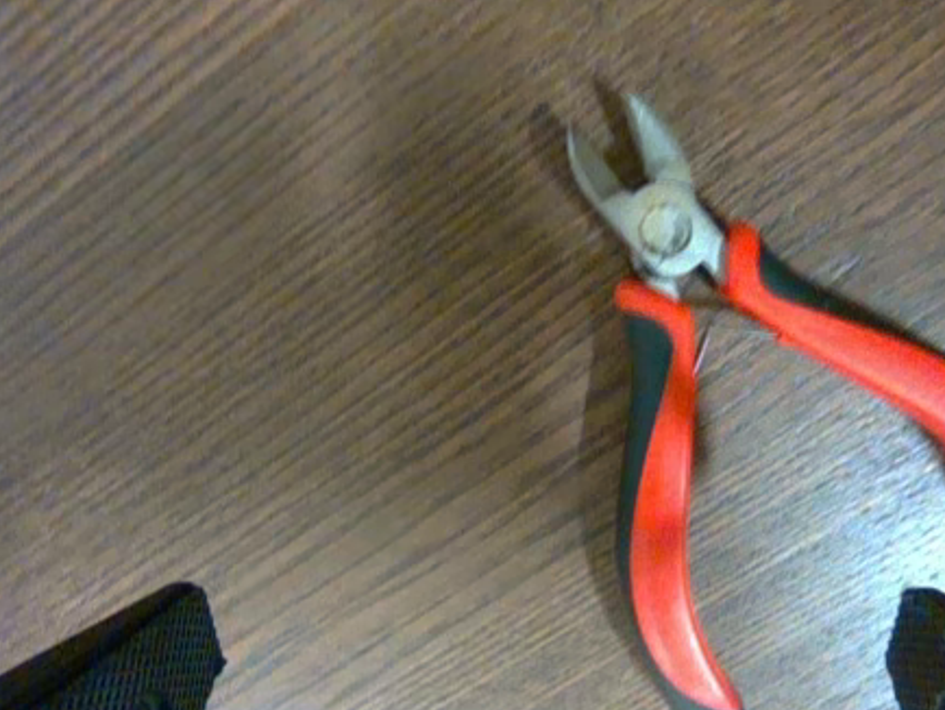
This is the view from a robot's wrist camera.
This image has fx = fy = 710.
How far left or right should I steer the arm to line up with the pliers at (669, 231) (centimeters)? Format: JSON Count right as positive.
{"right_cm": 2.0}

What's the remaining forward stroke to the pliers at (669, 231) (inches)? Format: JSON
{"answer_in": 1.5}

